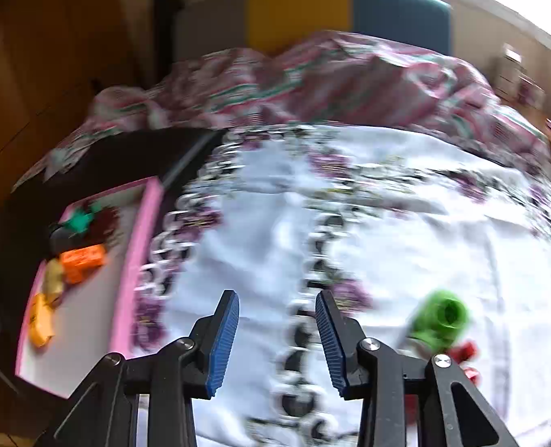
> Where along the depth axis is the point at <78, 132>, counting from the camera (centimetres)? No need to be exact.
About 58cm.
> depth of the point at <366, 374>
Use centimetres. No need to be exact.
About 6cm.
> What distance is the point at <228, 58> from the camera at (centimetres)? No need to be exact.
About 70cm.
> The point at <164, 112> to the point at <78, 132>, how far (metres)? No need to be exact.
About 0.31m.
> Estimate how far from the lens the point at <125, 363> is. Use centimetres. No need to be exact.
About 6cm.
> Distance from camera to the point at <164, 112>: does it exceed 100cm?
No.
